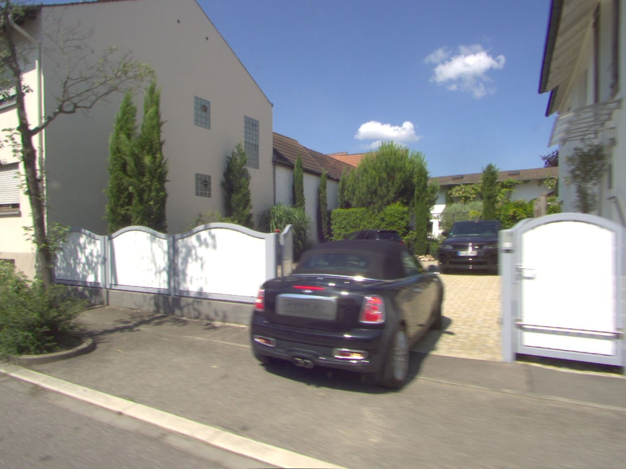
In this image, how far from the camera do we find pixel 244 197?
14.3 m

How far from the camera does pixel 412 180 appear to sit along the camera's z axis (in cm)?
2084

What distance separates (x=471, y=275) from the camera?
1220 centimetres

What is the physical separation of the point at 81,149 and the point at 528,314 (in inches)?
414

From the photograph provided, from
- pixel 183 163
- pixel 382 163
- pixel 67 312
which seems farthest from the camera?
pixel 382 163

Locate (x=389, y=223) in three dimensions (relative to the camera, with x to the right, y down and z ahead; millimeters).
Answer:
(3820, -508, 19498)

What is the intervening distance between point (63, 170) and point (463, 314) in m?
9.78

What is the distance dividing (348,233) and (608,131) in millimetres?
13067

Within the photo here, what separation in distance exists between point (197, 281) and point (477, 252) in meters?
8.48

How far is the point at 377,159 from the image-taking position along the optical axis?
21.5 meters

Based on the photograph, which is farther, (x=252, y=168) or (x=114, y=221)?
(x=252, y=168)

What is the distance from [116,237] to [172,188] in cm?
477

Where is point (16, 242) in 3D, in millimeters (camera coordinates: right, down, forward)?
(-7826, 191, 9722)

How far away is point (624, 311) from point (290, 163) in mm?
15360

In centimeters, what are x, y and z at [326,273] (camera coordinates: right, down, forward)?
(15, 42, 430)

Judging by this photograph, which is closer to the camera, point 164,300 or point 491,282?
point 164,300

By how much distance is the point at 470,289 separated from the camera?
9467mm

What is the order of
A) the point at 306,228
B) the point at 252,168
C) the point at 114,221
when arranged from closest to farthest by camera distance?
1. the point at 114,221
2. the point at 252,168
3. the point at 306,228

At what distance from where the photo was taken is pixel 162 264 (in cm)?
719

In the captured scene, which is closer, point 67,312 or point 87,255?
point 67,312

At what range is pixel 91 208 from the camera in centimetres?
1003

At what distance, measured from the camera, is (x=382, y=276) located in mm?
4167

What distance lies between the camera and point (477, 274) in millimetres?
12441
